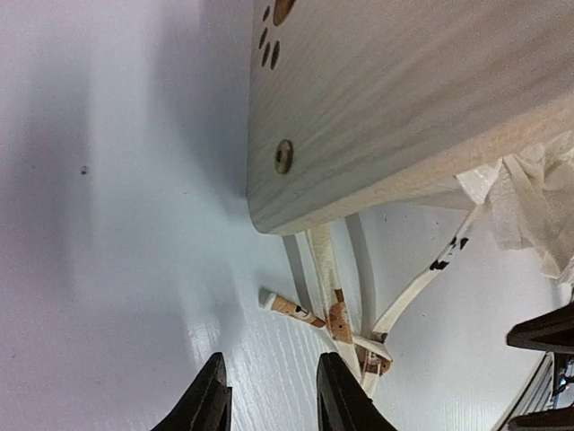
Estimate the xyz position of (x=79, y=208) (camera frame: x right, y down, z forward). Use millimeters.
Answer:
(-88, -1, 116)

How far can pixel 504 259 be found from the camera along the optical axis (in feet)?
0.910

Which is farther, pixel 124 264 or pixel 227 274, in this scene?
pixel 227 274

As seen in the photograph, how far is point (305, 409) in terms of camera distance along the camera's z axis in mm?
142

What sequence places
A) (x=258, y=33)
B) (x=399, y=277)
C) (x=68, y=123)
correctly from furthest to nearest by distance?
(x=399, y=277) → (x=258, y=33) → (x=68, y=123)

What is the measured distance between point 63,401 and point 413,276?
0.720 feet

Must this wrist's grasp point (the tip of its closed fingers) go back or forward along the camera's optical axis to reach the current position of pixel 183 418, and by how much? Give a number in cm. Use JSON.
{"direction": "back", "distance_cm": 3.6}

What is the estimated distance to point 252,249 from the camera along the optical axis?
15.0cm

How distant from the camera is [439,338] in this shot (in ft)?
0.659

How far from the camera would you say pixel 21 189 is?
0.340 feet

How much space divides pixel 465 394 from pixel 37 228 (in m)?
0.334

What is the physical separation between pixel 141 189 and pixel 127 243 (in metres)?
0.025

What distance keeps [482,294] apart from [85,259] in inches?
12.34

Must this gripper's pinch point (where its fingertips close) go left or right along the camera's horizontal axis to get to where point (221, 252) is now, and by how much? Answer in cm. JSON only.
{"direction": "left", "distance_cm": 2.7}

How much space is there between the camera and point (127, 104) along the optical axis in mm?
135

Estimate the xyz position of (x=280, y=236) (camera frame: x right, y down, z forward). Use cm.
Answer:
(0.1, 1.3, 15.7)

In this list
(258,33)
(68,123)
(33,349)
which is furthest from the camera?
(258,33)

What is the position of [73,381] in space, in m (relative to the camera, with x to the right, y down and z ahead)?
(-0.089, 0.074, 0.097)

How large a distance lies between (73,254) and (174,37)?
131mm

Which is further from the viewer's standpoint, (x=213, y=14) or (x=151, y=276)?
(x=213, y=14)

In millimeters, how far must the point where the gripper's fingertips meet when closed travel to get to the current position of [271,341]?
52

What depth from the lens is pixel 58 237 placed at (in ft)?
0.358

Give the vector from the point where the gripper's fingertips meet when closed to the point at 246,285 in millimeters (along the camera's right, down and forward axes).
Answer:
(-15, -17, 51)

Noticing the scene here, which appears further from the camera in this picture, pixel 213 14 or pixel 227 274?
pixel 213 14

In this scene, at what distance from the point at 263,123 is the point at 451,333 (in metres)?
0.216

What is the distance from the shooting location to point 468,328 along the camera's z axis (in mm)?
222

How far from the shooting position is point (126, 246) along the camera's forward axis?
0.122 m
